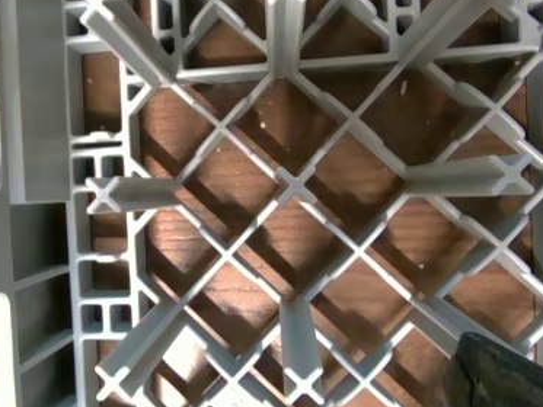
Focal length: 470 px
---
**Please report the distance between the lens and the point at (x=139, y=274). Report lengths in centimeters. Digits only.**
20.7

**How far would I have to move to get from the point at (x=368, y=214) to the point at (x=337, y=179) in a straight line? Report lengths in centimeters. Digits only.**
2.1

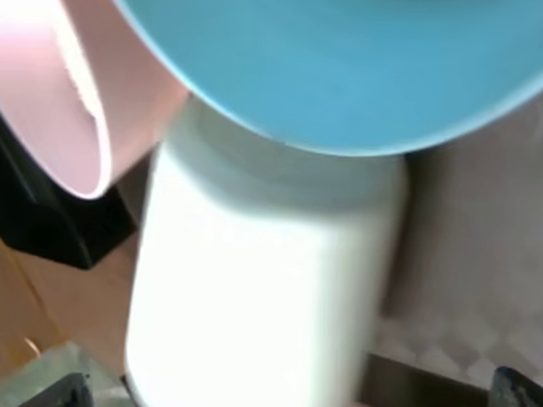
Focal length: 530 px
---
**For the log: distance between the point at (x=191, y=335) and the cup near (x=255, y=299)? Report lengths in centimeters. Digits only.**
2.3

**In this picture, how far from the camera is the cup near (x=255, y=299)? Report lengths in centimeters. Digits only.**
12.9

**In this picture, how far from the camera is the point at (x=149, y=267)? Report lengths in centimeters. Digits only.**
14.3

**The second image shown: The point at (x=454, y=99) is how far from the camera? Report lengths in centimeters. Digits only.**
7.5

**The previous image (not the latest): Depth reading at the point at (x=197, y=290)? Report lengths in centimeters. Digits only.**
20.2

